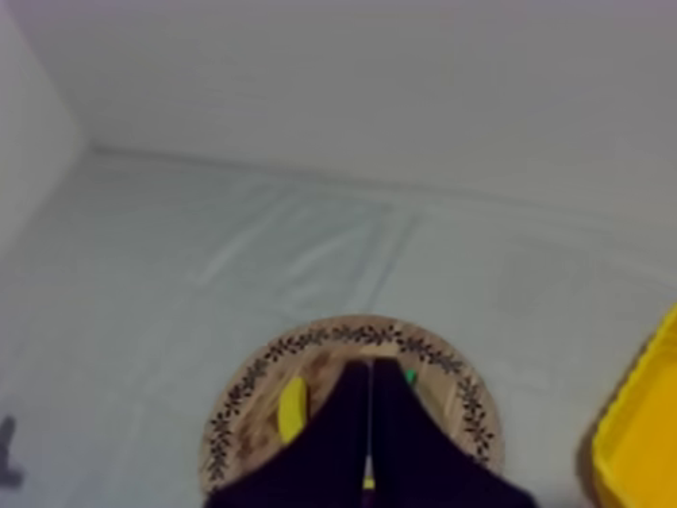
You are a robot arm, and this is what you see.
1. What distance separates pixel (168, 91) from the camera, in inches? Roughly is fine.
29 inches
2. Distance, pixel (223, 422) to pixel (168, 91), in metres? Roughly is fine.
0.48 metres
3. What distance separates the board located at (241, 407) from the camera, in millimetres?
545 millimetres
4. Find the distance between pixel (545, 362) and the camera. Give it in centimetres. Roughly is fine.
50 centimetres
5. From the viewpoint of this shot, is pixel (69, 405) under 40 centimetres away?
no
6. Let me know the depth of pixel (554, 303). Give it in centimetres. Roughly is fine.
54 centimetres
